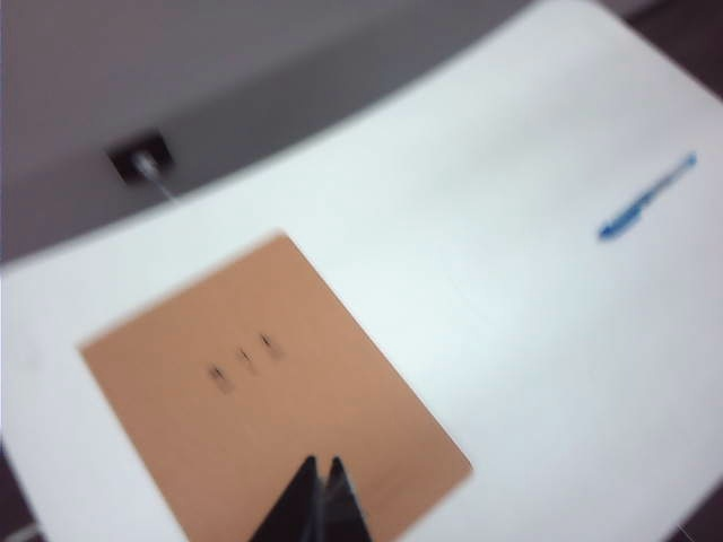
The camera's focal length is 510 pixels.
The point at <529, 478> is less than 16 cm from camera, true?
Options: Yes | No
No
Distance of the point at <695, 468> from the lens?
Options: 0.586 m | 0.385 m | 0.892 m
0.385 m
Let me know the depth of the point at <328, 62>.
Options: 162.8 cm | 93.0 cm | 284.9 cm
93.0 cm
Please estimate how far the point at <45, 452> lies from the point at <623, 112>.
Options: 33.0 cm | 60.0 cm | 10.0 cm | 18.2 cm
60.0 cm
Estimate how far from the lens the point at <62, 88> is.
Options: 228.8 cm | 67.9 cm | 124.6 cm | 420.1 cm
67.9 cm
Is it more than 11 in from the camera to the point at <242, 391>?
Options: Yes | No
Yes
